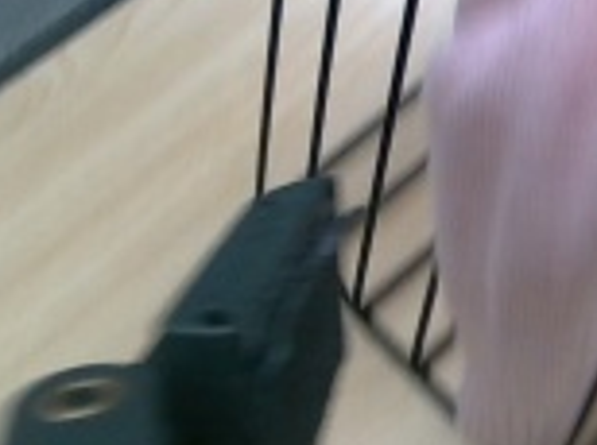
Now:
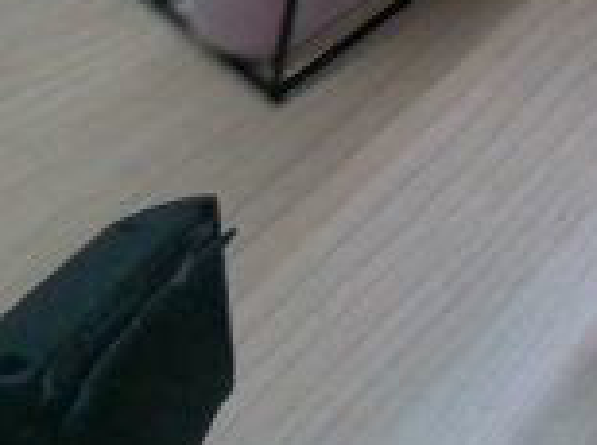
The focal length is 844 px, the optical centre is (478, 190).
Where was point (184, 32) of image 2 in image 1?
[448, 419]
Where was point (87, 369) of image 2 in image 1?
on the gripper
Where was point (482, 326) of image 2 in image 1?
out of view
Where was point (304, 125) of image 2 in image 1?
out of view
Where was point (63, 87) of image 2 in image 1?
out of view
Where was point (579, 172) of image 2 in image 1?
out of view
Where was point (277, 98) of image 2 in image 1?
out of view
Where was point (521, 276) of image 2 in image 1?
out of view
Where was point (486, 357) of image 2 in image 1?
out of view
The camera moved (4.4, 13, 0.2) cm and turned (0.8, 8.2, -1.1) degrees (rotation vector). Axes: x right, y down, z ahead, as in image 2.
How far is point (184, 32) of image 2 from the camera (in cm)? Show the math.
In image 1: (448, 419)
Lens distortion: small
Corrected for the turn = (448, 419) rotated by (-0.8, -8.2, 1.1) degrees = (321, 434)
Disparity in y = 434 - 32 = 402 px
Pixels from centre = 434 - 190 = 244 px
Depth = (focal length · move down - pixels from centre · move ahead) / disparity = (844 · 13 - 244 · 0.2) / 402 = (10972 - 48.8) / 402 = 10923.2 / 402 = 27.2 cm
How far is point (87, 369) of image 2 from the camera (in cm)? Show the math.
In image 1: it moves with the camera, so can't triangulate
Depth ≈ 6.9 cm
